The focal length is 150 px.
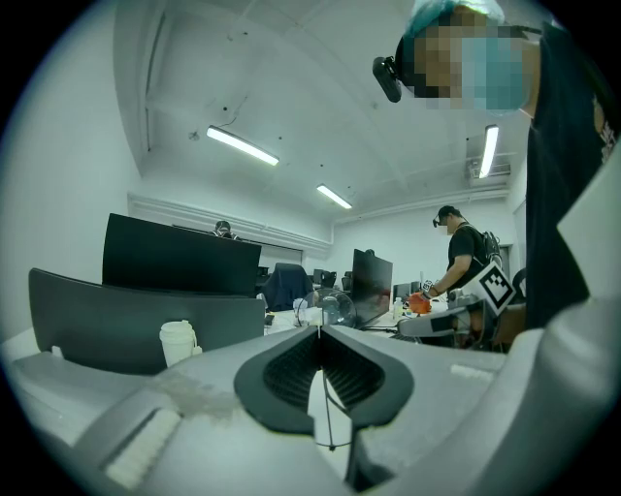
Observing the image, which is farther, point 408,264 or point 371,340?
point 408,264

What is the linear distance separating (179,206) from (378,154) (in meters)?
3.855

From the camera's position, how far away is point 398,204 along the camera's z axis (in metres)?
3.333

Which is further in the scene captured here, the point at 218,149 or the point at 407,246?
the point at 407,246

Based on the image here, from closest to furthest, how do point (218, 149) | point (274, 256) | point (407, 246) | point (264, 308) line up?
point (264, 308) → point (218, 149) → point (407, 246) → point (274, 256)

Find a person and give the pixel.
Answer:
[465,266]

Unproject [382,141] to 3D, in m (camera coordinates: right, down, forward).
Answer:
(1.214, -1.938, 2.085)

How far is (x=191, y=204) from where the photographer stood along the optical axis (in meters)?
2.171

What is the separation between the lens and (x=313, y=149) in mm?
2470

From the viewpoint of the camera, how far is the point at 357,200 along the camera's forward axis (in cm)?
398.3

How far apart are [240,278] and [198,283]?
17.2 cm

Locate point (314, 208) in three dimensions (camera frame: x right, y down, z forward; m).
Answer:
(0.037, -1.320, 4.391)

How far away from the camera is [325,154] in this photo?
2563 mm

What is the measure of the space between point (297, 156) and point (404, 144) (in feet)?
6.663

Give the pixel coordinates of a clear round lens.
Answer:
[330,307]

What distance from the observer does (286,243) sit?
3856 millimetres

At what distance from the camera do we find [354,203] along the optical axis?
13.712ft

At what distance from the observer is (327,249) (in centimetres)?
479.6

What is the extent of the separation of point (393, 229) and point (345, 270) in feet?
5.652
